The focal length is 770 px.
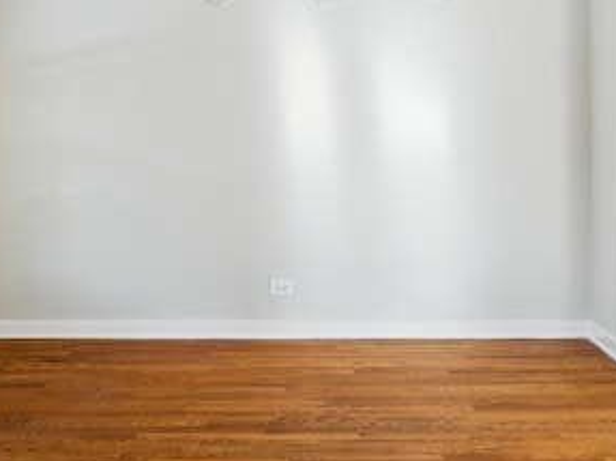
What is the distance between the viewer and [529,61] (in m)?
4.30

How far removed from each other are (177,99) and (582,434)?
2.70m

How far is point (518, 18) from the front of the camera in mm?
4269

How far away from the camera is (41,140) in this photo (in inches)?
174

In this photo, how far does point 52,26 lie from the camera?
4.32 m

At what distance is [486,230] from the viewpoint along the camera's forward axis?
4.45 metres

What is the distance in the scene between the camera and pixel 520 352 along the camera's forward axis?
4.25 meters

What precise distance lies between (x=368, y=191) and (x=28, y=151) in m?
1.96

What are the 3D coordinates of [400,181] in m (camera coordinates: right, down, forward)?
(0.53, -0.29, 4.42)

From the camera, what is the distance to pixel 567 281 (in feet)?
14.7

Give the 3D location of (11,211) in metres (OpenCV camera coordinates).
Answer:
(-1.70, -0.12, 4.47)

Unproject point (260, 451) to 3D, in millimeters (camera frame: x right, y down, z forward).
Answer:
(-181, 840, 3086)

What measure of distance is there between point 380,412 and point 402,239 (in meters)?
1.27

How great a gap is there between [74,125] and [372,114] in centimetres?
172

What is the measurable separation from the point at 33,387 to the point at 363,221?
1925 mm

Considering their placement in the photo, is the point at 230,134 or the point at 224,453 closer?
the point at 224,453

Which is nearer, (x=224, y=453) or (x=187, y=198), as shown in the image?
(x=224, y=453)

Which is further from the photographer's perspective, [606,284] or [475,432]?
[606,284]

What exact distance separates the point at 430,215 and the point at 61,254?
2.14 metres

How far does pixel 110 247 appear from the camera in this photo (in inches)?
177

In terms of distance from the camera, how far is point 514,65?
4304 mm
